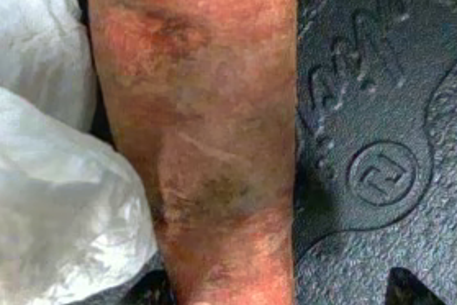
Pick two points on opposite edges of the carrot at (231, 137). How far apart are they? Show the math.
Real size ≈ 2.6 cm
Edges: (117, 140), (294, 136)
Size in pixels = sqrt((294 - 117)^2 + (140 - 136)^2) = 177 px
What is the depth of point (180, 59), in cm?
6.7
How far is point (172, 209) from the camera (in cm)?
7.7
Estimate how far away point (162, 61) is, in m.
0.068
